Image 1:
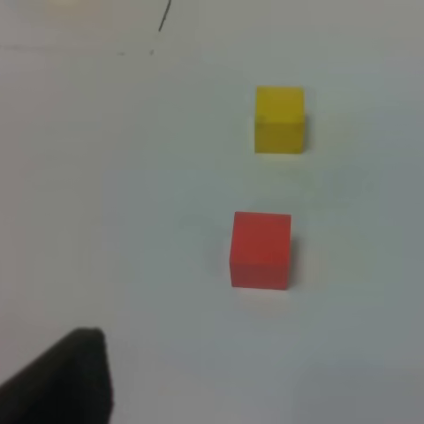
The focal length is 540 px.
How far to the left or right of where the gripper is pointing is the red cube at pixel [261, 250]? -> Best guess: 0.3 cm left.
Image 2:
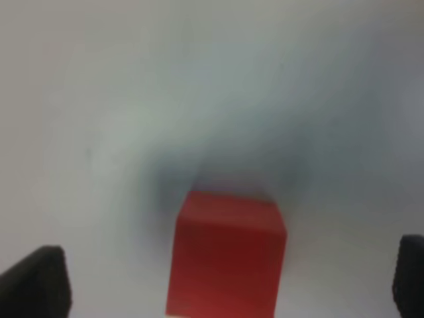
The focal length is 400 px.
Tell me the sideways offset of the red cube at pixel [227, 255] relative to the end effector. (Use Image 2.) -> 0.3 cm right, approximately.
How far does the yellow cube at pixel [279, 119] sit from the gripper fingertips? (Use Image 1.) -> 32.7 cm from the fingertips.
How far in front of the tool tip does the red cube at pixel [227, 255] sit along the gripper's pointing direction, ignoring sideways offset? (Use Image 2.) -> 2.1 cm in the pointing direction.
